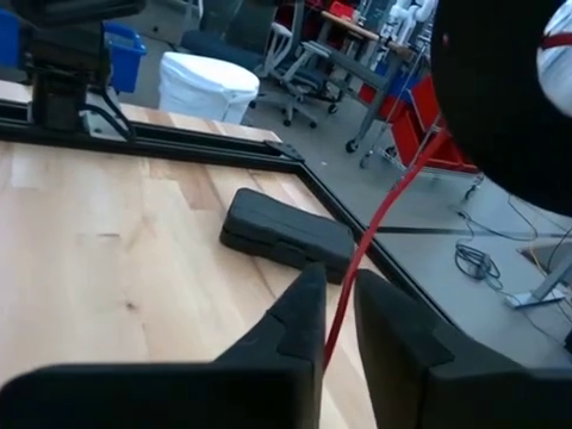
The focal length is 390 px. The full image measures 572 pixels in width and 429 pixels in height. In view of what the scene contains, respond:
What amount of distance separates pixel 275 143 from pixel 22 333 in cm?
51.2

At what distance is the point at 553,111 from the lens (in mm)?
78

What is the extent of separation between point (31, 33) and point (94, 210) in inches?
7.85

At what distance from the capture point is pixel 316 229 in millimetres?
466

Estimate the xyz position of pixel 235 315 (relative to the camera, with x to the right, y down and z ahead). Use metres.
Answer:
(-0.046, 0.093, 0.358)

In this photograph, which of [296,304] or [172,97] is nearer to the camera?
[296,304]

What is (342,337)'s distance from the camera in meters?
0.384

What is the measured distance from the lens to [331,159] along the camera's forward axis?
10.259 ft

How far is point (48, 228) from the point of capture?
0.367 m

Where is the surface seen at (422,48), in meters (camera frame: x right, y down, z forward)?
(1.069, -1.300, 2.957)

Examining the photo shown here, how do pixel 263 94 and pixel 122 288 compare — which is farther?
pixel 263 94

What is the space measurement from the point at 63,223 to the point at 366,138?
3.305 m

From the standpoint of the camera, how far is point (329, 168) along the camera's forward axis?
2.926 metres

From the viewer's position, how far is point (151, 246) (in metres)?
0.397

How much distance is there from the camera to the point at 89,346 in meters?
0.284

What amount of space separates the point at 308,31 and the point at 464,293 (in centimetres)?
289.6

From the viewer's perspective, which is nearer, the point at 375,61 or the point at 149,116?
the point at 149,116
